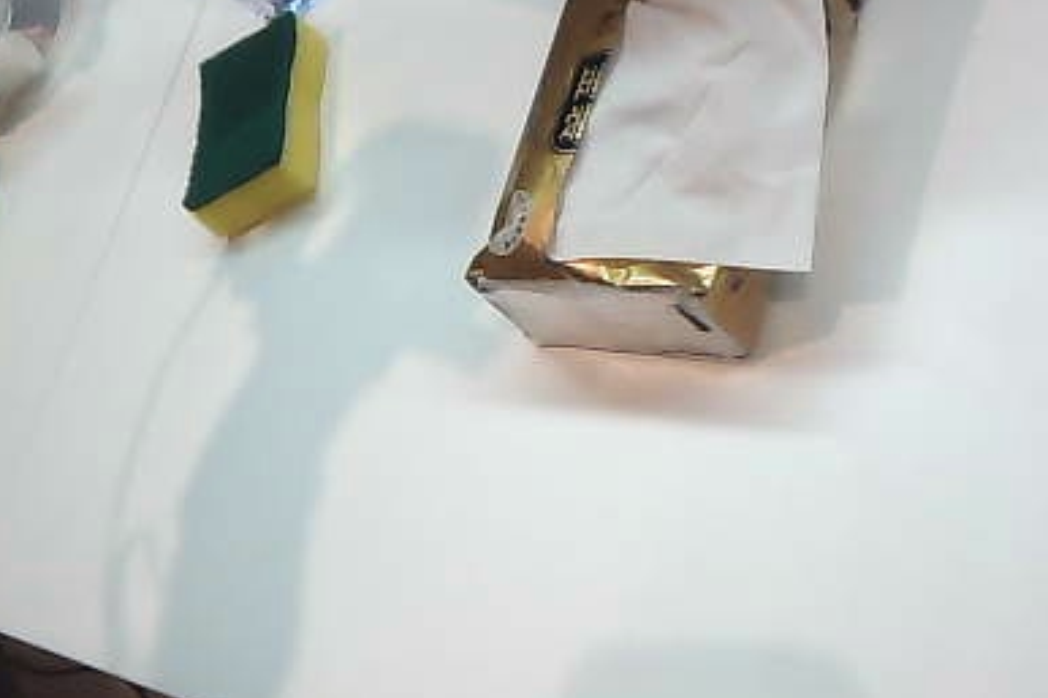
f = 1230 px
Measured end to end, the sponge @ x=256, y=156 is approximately 4 in.
